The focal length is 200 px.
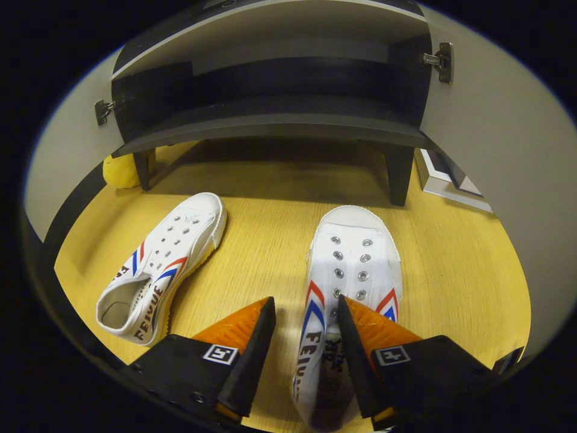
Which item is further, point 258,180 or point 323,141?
point 323,141

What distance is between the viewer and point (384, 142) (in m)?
0.15

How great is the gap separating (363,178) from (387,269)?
194 mm

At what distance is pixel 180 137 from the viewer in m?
0.19

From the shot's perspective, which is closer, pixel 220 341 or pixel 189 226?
pixel 220 341

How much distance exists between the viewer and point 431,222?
0.696 ft

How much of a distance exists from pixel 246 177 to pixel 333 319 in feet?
0.88

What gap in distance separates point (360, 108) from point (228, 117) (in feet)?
0.58

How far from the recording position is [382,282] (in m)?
0.13

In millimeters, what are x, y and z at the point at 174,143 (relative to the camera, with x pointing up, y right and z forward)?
(105, -149, 197)

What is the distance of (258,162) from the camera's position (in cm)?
33.9

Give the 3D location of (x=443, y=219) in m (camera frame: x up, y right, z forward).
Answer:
(-0.004, 0.225, 0.212)

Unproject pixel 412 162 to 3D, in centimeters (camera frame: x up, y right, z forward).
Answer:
(7.8, 14.9, 19.1)

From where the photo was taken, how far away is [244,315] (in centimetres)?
11.2

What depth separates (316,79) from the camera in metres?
0.30

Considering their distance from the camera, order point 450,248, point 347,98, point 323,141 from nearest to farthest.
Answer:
1. point 450,248
2. point 347,98
3. point 323,141

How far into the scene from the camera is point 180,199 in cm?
28.7

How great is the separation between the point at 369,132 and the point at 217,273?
226mm

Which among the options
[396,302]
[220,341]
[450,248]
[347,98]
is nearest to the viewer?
[220,341]

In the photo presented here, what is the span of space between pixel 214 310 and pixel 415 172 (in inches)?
15.72

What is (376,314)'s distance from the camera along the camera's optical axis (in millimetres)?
99

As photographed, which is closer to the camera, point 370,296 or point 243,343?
point 243,343

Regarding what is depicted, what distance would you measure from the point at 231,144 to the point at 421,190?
40.6 centimetres
